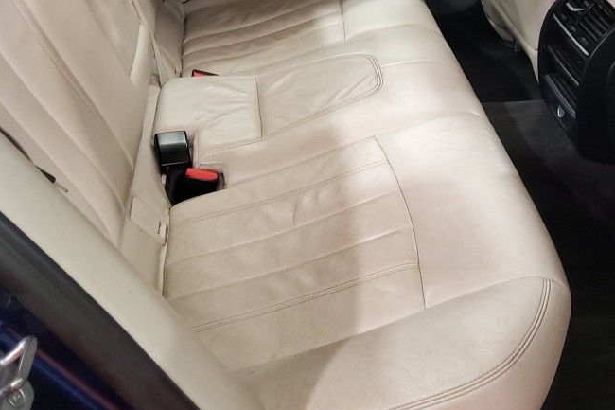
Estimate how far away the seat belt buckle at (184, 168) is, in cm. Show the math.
Edges: (177, 130), (199, 196)
Real span ≈ 10.6 cm
Span in pixels = sqrt((199 - 177)^2 + (196 - 130)^2) = 70 px
Focal length ≈ 850 px
Distance = focal length * real span / span in pixels = 850 * 10.6 / 70 = 128.7 cm
